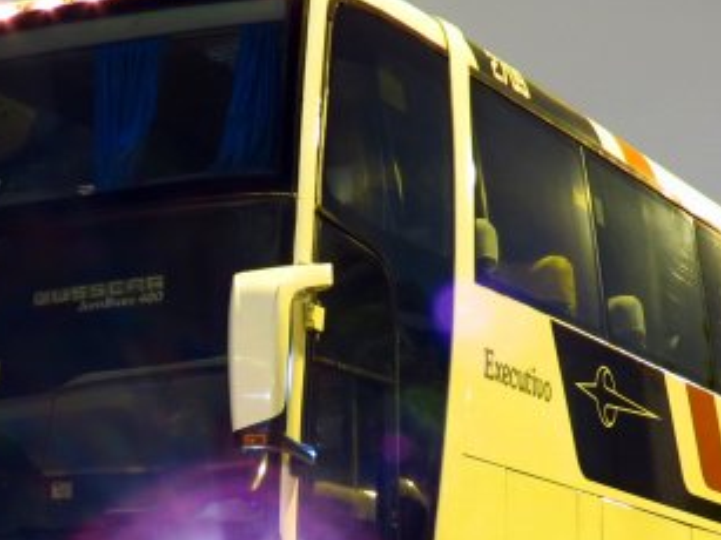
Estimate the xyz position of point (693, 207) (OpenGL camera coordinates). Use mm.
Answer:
(2264, 422, -16255)

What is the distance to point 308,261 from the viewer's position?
33.9ft

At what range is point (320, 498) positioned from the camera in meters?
10.4

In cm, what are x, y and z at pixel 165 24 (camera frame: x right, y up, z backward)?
(-94, 118, -1145)

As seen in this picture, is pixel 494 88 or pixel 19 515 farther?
pixel 494 88

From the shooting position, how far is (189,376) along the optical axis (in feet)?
33.7

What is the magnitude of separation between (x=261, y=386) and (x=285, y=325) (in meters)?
0.28

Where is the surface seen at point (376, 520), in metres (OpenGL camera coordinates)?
(0.07, -1.13, -10.72)

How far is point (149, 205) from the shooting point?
10678 mm

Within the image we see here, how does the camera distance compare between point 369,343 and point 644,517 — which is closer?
point 369,343

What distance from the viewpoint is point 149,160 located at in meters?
10.9

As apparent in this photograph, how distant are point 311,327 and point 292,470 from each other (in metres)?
0.62

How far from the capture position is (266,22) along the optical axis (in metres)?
11.1

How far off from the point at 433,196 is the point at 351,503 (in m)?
1.81

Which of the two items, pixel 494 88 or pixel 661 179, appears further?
pixel 661 179

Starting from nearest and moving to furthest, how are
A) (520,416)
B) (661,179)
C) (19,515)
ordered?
(19,515) → (520,416) → (661,179)

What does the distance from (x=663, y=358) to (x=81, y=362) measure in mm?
5246

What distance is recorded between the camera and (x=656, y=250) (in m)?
15.1

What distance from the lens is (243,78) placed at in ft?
36.0

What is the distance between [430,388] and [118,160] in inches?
71.4

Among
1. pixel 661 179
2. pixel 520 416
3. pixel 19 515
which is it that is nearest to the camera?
pixel 19 515

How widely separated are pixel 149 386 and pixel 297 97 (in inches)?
58.8

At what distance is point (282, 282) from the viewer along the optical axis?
9.48 metres
